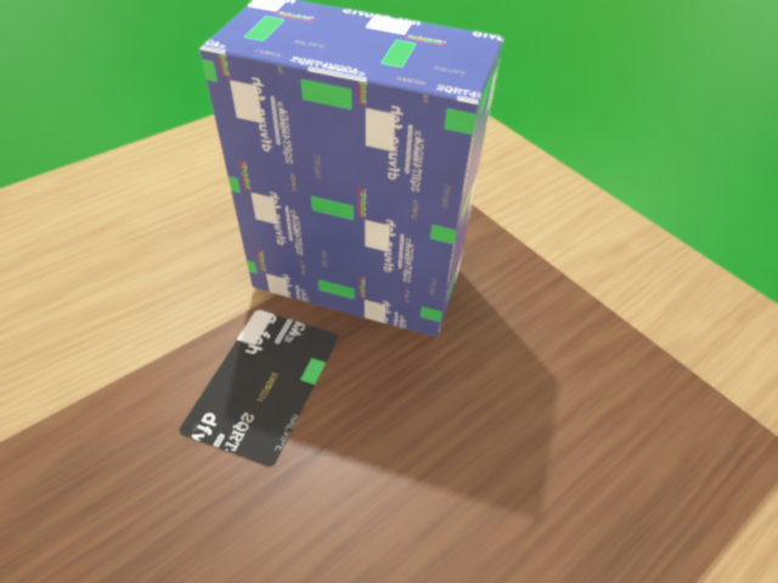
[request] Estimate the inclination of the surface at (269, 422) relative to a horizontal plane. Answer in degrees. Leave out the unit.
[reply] 0
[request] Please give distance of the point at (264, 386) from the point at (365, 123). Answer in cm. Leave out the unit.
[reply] 15.2
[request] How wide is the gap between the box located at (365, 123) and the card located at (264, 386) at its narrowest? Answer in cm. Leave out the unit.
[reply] 1.5
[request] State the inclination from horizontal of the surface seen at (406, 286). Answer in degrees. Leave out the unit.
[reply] 90
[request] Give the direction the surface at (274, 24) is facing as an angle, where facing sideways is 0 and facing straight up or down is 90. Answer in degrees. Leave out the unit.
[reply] 90
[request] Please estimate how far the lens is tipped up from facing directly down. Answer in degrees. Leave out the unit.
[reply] 41
